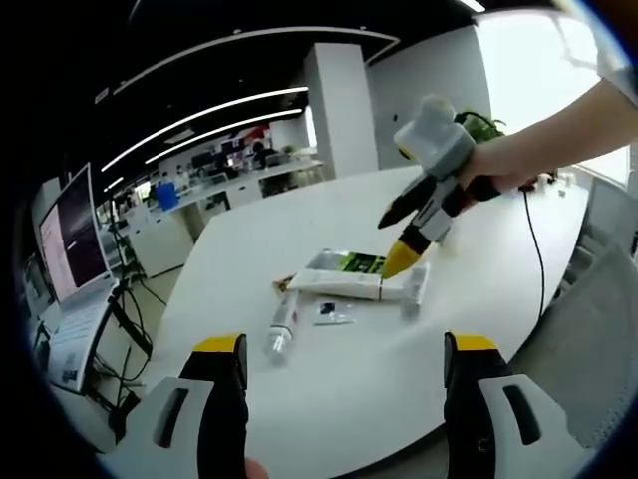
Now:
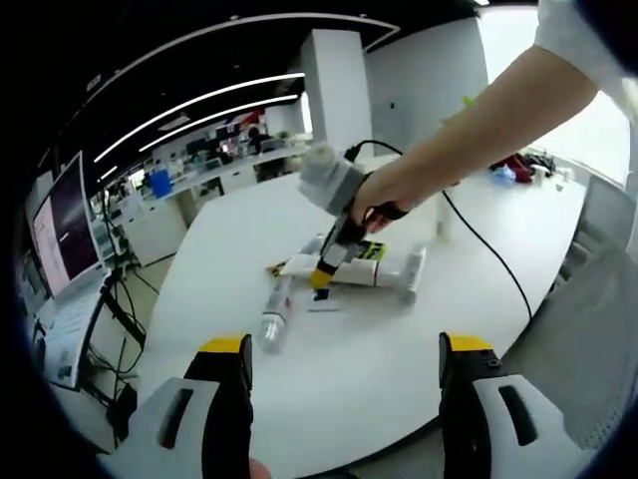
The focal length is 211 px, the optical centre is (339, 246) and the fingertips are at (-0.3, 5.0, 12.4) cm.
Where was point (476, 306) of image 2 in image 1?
[480, 316]
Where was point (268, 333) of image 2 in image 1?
[276, 346]
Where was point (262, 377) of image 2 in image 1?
[268, 388]
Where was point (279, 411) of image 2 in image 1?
[283, 421]
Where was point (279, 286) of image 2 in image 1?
[286, 300]
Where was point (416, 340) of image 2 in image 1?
[421, 351]
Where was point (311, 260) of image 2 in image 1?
[318, 275]
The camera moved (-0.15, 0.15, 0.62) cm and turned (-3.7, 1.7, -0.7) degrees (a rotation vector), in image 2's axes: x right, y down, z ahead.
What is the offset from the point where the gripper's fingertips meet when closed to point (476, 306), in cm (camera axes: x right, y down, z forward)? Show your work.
Same point in image 1: (480, 316)
Lens distortion: too large to triangulate
Estimated depth ≈ 24.6 cm
Right of the camera ≈ 19.3 cm
Down from the camera ≈ 8.6 cm
Offset = (right, down, depth) − fingertips = (19.3, 8.6, 24.6) − (-0.3, 5.0, 12.4) = (19.6, 3.6, 12.2) cm
If I closed now, would that point be between the fingertips? no
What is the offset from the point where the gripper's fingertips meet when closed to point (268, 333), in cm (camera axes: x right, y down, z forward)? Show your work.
Same point in image 1: (276, 346)
Lens distortion: too large to triangulate
Estimated depth ≈ 23.4 cm
Right of the camera ≈ -8.8 cm
Down from the camera ≈ 10.8 cm
Offset = (right, down, depth) − fingertips = (-8.8, 10.8, 23.4) − (-0.3, 5.0, 12.4) = (-8.5, 5.8, 11.0) cm
If I closed now, would that point be between the fingertips? no
